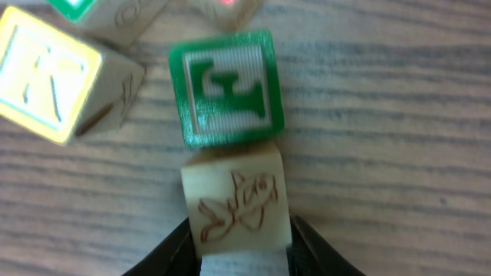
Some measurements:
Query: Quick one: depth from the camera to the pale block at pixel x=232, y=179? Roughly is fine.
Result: 7 cm
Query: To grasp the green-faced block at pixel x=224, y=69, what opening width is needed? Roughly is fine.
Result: 3 cm
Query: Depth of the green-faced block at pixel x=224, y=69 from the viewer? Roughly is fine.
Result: 7 cm
